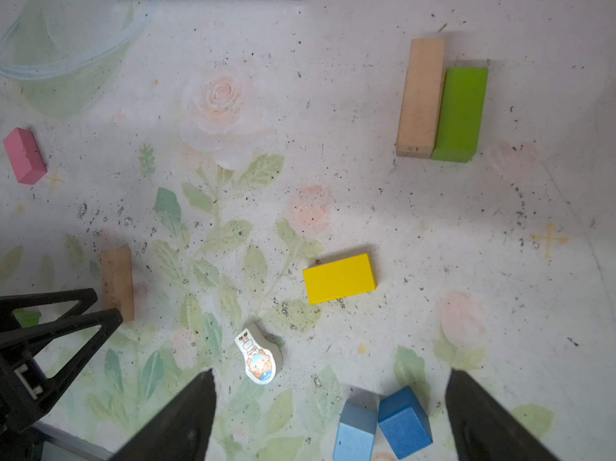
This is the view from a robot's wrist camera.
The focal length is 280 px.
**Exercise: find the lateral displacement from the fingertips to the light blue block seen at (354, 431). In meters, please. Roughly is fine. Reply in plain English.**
That's 0.02 metres right.

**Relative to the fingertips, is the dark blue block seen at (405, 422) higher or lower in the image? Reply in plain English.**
The dark blue block seen at (405, 422) is lower in the image.

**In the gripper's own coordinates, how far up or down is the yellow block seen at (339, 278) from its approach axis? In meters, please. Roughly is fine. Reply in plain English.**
The TCP, moving up or down in the gripper frame to center on the yellow block seen at (339, 278), needs to go 0.05 metres down.

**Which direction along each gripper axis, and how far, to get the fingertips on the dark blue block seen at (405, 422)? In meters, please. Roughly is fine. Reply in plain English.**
Move 0.06 metres right, 0.13 metres down and 0.06 metres forward.

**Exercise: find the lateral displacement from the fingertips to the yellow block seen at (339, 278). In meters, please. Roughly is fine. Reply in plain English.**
That's 0.01 metres right.

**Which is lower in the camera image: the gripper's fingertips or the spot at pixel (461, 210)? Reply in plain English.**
The gripper's fingertips are lower in the camera image.

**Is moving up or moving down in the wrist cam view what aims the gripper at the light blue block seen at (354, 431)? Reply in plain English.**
Down, in its own frame.

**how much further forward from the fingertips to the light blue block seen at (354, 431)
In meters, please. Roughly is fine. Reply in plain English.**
About 0.06 metres along the axis.

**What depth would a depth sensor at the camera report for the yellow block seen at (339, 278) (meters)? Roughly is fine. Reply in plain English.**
Roughly 0.24 metres.

